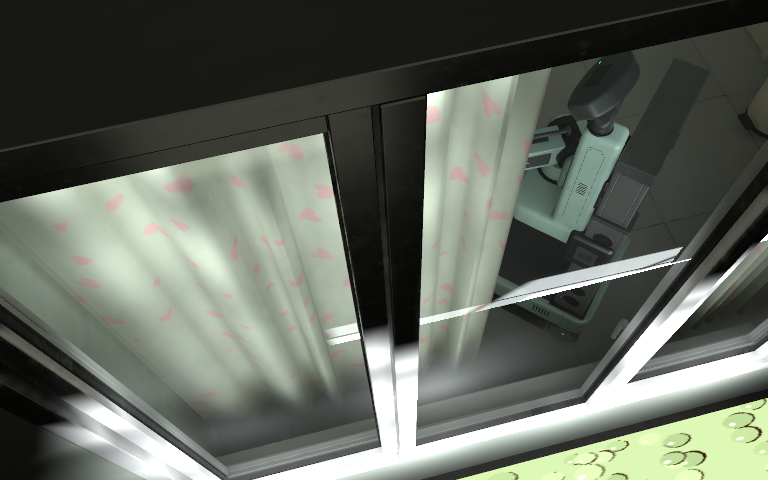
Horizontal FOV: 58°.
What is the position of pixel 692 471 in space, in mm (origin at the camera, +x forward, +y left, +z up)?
(2616, -1167, -875)

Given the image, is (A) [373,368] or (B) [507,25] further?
(A) [373,368]

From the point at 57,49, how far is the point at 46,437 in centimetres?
95.4

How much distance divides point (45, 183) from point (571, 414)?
6.332ft

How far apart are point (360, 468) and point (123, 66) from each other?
1848mm

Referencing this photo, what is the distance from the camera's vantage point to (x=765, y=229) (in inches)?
47.89

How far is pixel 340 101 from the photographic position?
0.652 meters

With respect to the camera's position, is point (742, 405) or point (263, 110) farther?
point (742, 405)

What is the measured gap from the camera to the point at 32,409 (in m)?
1.120

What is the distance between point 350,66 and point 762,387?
8.799 ft

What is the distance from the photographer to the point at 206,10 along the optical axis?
52.5 centimetres

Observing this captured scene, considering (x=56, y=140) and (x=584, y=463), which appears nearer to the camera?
(x=56, y=140)

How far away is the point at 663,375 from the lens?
88.21 inches

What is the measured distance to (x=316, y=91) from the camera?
0.632 metres

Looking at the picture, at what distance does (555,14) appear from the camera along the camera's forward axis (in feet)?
2.035

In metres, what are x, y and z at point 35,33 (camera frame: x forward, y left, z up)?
(0.506, 0.255, 0.151)

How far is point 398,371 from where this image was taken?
1.412 m

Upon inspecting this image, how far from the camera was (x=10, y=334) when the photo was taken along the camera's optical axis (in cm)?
95.5

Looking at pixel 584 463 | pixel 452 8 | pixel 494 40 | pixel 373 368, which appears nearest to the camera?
pixel 452 8

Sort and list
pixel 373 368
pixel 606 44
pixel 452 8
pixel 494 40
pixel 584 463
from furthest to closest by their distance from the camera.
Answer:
pixel 584 463 > pixel 373 368 > pixel 606 44 > pixel 494 40 > pixel 452 8

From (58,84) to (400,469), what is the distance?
2.047 m

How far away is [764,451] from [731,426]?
0.458ft

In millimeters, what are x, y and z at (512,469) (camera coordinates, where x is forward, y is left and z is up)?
(2641, -491, -876)
